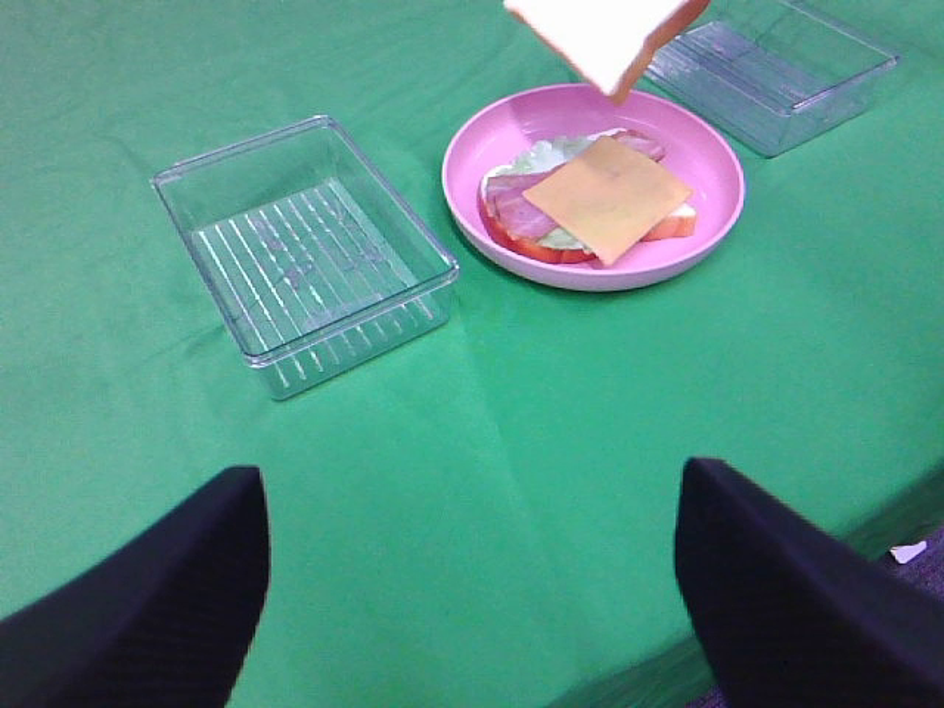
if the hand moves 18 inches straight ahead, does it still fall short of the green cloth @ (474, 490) No
